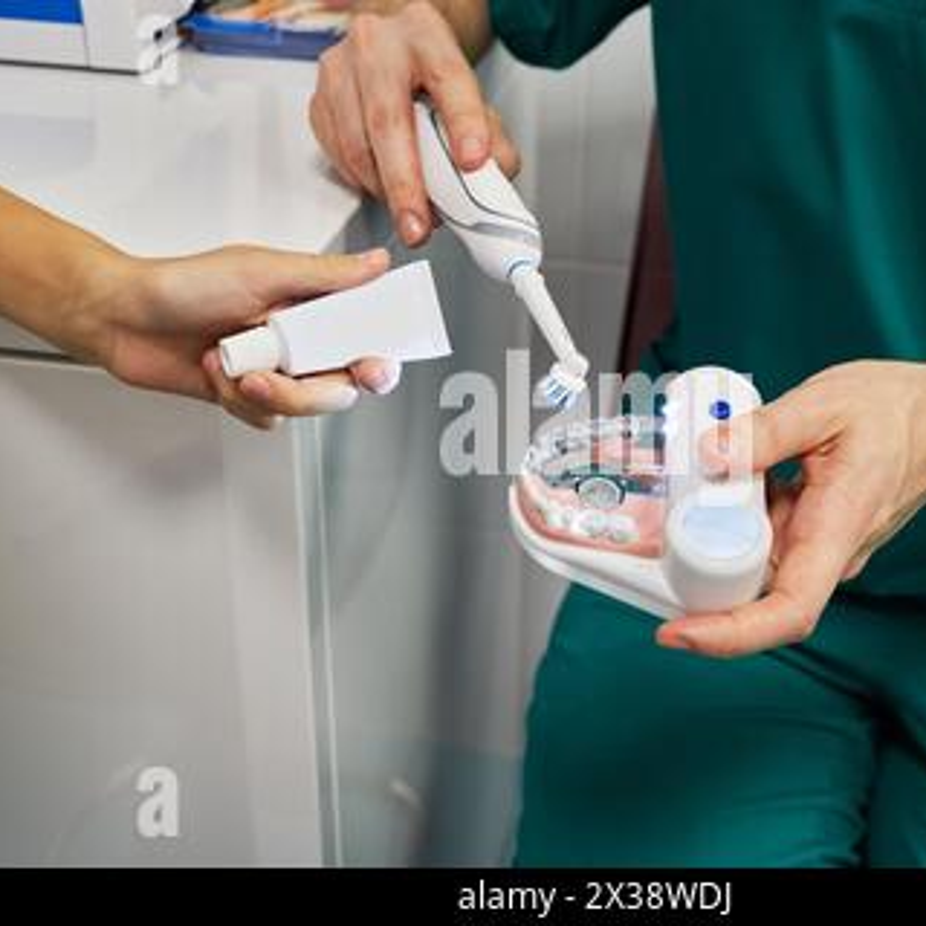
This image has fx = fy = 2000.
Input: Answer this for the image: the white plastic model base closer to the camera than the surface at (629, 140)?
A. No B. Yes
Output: B
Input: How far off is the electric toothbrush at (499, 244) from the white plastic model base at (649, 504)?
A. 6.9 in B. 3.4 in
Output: A
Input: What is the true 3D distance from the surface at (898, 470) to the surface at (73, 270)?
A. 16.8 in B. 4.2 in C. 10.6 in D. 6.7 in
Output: A
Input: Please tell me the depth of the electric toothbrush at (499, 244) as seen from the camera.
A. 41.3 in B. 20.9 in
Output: A
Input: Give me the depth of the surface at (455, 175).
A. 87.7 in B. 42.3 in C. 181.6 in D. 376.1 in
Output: B
